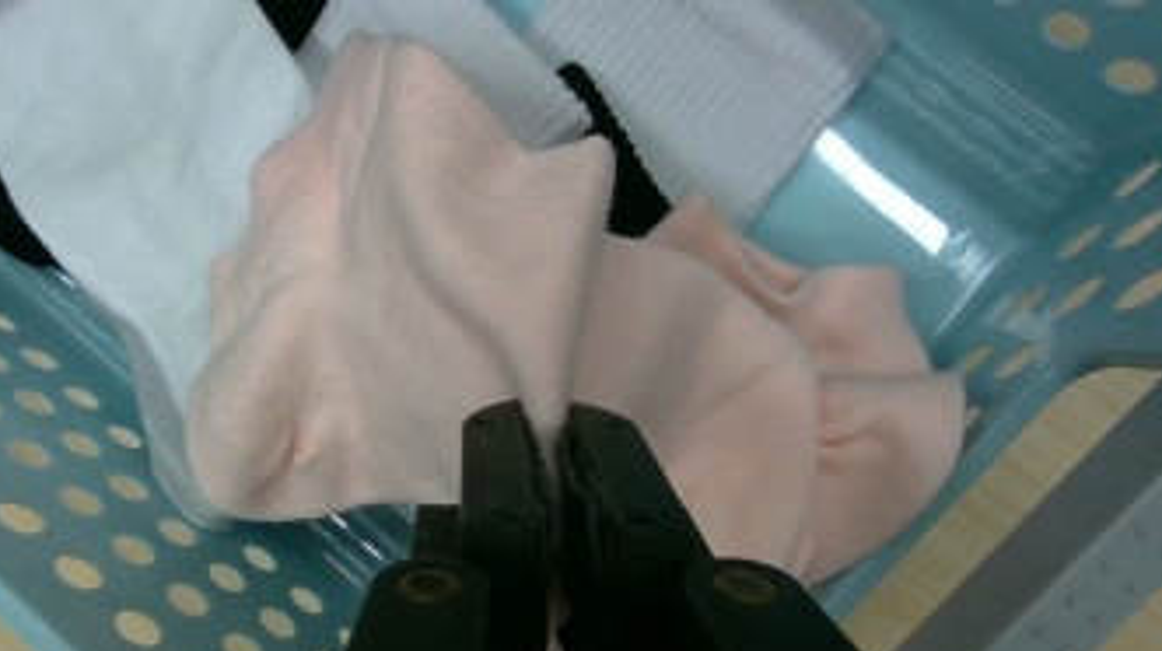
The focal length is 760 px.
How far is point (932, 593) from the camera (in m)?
0.178
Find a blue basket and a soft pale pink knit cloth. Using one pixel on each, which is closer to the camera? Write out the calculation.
Blue basket: pixel (1009, 169), depth: about 16.7 cm
Soft pale pink knit cloth: pixel (463, 271), depth: about 11.3 cm
Compare the depths: 11.3 < 16.7
Answer: soft pale pink knit cloth
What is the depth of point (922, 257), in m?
0.171
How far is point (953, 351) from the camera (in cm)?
16.4
